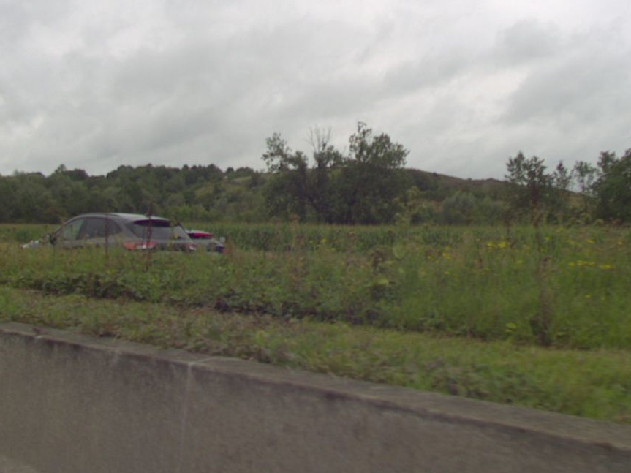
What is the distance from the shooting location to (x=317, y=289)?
5021 mm

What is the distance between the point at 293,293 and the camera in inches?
210

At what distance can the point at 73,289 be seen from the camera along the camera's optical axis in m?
6.34

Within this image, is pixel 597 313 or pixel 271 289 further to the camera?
pixel 271 289

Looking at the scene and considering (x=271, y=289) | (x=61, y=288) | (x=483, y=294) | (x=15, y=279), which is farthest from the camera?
(x=15, y=279)

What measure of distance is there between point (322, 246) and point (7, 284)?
10.7 ft

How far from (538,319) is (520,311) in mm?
97

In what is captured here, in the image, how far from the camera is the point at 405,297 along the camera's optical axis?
4731 mm

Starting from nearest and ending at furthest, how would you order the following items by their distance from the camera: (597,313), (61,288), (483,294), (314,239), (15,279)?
(597,313) < (483,294) < (314,239) < (61,288) < (15,279)

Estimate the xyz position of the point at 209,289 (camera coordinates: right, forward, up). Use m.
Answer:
(-0.82, 5.61, -0.40)

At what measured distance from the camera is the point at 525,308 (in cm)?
391

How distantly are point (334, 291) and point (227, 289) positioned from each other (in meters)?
0.99

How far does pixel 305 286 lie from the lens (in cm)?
480

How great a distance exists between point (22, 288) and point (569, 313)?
4.95 meters

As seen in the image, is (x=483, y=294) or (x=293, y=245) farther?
(x=293, y=245)

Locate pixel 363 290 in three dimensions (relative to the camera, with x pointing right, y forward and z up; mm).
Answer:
(298, 4657, -332)

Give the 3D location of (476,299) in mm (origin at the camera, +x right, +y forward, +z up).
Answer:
(886, 4093, -339)

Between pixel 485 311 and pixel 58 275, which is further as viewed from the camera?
pixel 58 275

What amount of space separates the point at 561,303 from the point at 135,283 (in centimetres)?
323

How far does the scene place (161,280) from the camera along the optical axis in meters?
5.87

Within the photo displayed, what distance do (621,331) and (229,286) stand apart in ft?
8.66

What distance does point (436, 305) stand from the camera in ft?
13.8

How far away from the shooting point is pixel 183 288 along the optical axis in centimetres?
574
